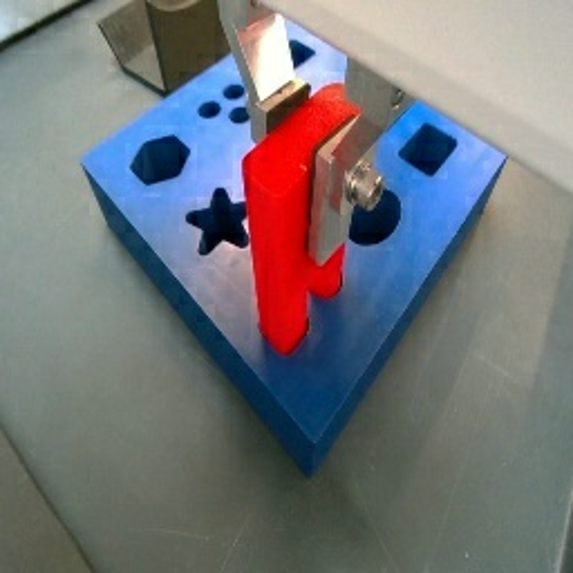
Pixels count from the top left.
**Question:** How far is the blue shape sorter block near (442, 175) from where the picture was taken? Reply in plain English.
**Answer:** Roughly 243 mm from the viewpoint.

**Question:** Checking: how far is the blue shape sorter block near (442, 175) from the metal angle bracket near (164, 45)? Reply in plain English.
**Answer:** ~276 mm

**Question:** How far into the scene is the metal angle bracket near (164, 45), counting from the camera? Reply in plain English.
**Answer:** 344 mm or so.

